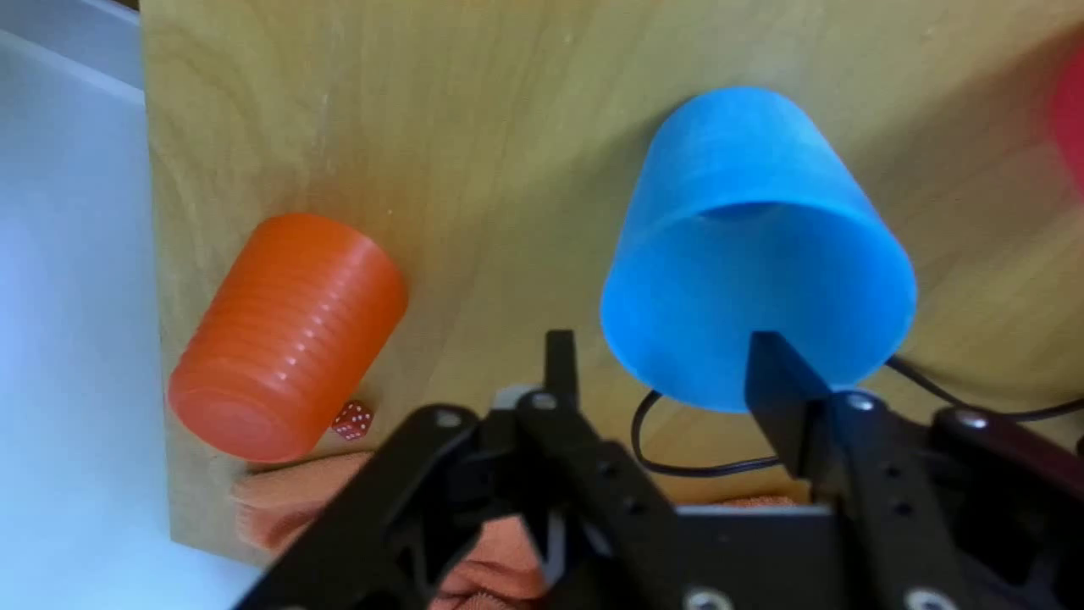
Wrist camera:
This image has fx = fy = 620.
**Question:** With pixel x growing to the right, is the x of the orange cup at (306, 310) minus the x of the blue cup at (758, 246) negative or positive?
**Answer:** negative

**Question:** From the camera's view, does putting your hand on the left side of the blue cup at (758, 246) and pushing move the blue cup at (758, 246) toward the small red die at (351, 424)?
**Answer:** no

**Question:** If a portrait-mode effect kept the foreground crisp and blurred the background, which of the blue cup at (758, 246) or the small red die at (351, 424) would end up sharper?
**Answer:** the blue cup

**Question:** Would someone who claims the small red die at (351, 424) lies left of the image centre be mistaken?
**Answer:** no

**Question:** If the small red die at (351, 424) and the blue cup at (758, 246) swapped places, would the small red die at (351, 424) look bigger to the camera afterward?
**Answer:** yes

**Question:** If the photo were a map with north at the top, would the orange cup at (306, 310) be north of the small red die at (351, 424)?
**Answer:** yes

